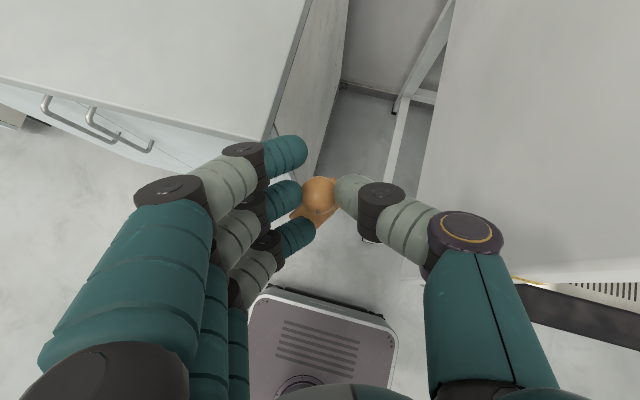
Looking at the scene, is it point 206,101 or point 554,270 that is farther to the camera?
point 206,101

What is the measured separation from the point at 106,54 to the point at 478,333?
0.525 m

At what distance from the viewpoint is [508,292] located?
0.312ft

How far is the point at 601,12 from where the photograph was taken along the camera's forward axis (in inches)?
7.50

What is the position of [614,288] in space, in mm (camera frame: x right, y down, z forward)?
(489, 147, 412)

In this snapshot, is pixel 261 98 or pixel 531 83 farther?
pixel 261 98

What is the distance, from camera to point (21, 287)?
1.157 m

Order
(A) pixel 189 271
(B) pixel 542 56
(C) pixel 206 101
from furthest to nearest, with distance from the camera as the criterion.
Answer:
(C) pixel 206 101 → (B) pixel 542 56 → (A) pixel 189 271

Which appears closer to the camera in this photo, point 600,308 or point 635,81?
point 635,81

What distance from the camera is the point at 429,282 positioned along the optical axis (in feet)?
0.373

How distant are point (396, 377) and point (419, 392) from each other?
0.112m

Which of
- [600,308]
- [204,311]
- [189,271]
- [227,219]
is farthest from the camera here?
[600,308]

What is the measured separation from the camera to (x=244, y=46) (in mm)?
362

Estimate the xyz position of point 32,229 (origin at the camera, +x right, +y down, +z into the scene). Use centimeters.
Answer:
(-139.4, 14.3, 120.3)

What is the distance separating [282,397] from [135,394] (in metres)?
0.027

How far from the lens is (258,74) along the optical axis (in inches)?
13.93

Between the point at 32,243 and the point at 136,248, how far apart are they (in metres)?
1.744

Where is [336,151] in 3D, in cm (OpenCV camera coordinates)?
(8.4, -24.6, 125.7)

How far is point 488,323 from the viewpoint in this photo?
0.083m

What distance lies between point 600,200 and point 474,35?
1.303 ft

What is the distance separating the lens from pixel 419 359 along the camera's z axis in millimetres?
1091

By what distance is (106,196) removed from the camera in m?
1.227

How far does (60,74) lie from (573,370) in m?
1.884
